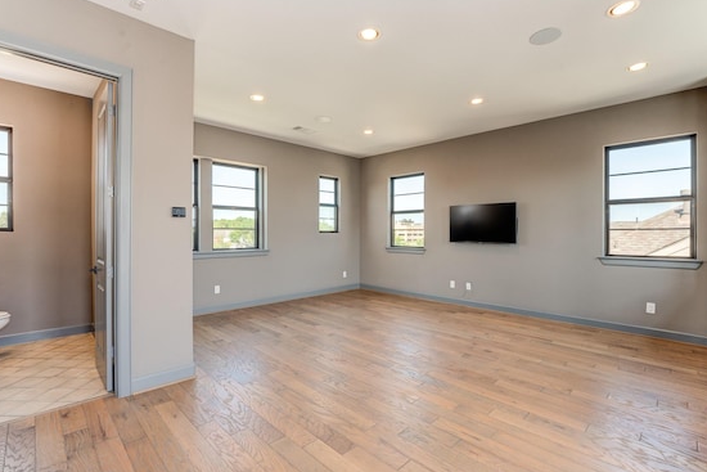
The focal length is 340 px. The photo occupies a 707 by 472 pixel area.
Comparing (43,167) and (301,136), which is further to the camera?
(301,136)

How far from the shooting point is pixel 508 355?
3436mm

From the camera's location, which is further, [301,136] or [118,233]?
[301,136]

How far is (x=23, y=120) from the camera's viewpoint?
3.67m

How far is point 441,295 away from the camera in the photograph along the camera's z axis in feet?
19.6

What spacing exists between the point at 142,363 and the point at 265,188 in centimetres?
358

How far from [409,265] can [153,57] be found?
5.00 meters

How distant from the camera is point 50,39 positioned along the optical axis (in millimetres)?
2206

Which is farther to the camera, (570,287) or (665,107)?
(570,287)

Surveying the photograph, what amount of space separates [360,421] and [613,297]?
3788 mm

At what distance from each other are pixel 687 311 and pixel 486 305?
2286 millimetres

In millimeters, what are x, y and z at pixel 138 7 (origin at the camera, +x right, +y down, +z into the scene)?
(-1496, -1589, 2389)

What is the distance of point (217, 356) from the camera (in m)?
3.39

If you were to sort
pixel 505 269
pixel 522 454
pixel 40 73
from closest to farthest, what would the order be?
pixel 522 454, pixel 40 73, pixel 505 269

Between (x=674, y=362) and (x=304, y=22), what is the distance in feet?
14.6

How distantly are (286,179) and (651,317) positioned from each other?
5415mm

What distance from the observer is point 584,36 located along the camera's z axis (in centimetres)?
271

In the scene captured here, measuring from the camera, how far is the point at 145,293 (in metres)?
2.61

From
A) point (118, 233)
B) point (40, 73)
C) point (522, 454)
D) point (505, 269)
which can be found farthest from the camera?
point (505, 269)

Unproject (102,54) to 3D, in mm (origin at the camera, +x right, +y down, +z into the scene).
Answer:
(-1753, -1264, 2401)

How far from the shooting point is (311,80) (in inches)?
141

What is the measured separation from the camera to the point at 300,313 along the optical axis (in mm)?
5171

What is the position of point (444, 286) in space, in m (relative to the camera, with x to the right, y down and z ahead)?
(1.57, 0.87, 5.95)
